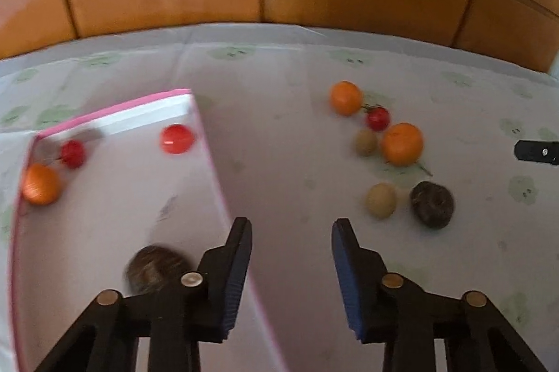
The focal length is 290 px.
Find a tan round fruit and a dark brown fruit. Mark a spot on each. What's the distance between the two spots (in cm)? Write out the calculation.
Tan round fruit: at (381, 196), depth ≈ 21.5 cm
Dark brown fruit: at (432, 204), depth ≈ 20.7 cm
Difference across the image ≈ 4.4 cm
Depth difference = 21.5 - 20.7 = 0.8 cm
Straight-line distance = √(difference across the image² + depth difference²) = √(4.4² + 0.8²) = 4.5 cm
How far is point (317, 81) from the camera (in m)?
0.335
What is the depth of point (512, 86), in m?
0.415
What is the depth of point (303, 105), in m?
0.305
